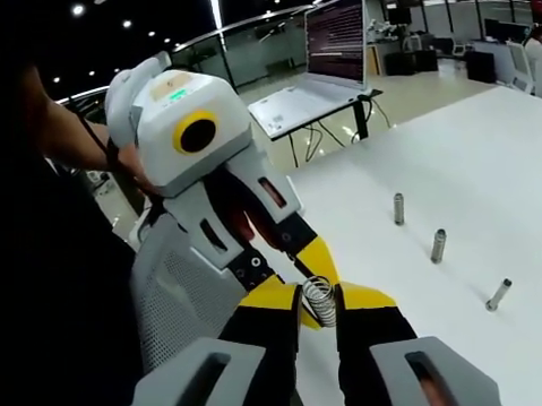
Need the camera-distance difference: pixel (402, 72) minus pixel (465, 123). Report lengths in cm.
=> 333
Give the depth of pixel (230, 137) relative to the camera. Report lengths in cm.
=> 14
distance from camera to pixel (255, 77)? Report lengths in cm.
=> 536
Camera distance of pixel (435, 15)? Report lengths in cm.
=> 305
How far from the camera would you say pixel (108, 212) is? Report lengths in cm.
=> 323
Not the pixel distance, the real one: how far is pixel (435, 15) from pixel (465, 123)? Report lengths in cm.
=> 547
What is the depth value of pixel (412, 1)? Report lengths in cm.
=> 321
